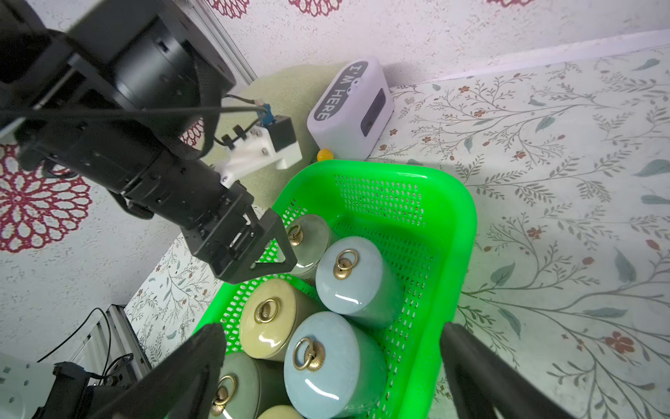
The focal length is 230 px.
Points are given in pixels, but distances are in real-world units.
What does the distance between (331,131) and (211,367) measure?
36.6cm

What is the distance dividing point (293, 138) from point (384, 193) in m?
0.150

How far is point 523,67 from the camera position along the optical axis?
0.410 m

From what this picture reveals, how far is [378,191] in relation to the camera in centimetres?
32.6

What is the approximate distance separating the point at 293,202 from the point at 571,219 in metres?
0.350

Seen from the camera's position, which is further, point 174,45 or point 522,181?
point 522,181

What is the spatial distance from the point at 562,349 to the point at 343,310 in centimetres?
20.2

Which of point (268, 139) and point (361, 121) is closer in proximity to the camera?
point (268, 139)

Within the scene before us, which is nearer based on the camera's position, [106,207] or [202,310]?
[202,310]

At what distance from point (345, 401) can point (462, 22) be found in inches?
22.57

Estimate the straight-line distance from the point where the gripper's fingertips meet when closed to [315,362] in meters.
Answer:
0.137

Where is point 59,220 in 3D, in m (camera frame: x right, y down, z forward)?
(-0.617, 0.033, 0.528)

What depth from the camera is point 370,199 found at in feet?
1.144

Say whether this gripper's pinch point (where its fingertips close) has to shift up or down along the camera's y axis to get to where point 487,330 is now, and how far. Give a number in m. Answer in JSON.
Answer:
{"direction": "down", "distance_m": 0.072}

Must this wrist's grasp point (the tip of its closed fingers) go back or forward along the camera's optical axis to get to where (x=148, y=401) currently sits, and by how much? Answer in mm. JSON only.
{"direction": "back", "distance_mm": 39}

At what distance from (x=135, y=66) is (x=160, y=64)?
0.044 feet

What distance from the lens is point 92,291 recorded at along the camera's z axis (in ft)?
1.926

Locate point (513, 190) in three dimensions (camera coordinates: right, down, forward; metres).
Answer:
(0.239, -0.018, 0.308)

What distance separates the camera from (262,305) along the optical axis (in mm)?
264

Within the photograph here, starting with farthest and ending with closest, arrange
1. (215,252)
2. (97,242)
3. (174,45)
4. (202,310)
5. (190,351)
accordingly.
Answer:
(97,242)
(202,310)
(215,252)
(174,45)
(190,351)

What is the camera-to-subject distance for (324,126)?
0.406m

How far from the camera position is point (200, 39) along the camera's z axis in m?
0.146

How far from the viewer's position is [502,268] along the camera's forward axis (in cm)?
26.8

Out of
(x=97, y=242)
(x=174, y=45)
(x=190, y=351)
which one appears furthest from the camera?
(x=97, y=242)

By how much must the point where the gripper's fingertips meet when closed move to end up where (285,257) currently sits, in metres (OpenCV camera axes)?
(-0.050, 0.000, 0.150)

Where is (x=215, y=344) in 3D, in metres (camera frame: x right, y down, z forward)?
(-0.043, 0.048, 0.087)

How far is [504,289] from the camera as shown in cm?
25.6
